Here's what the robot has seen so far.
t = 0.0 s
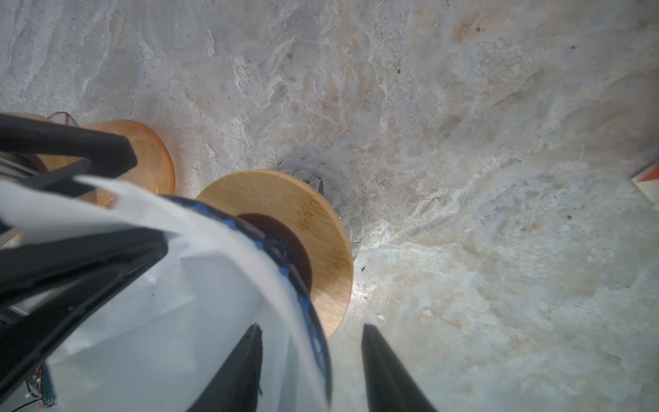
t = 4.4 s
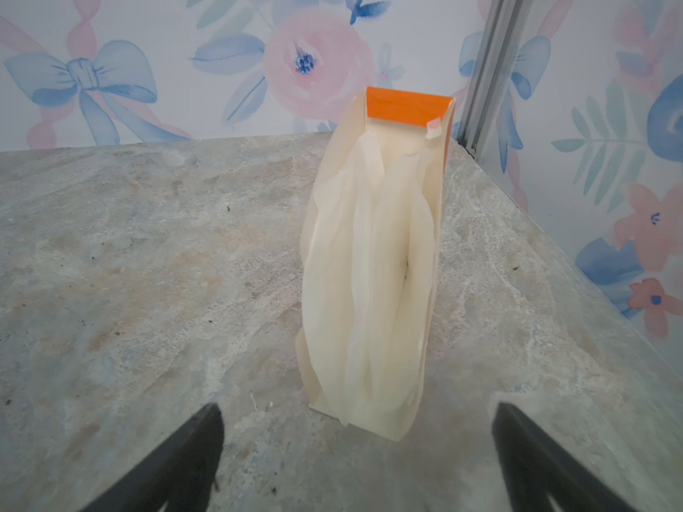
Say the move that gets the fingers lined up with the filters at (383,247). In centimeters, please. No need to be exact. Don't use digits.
one centimetre right; four centimetres up

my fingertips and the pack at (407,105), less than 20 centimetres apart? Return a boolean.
true

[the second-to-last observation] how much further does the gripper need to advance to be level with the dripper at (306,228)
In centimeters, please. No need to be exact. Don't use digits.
four centimetres

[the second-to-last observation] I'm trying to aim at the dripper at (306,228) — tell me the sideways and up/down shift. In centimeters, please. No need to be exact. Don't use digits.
zero centimetres left; three centimetres up

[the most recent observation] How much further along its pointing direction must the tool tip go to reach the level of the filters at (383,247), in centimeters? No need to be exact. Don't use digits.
five centimetres

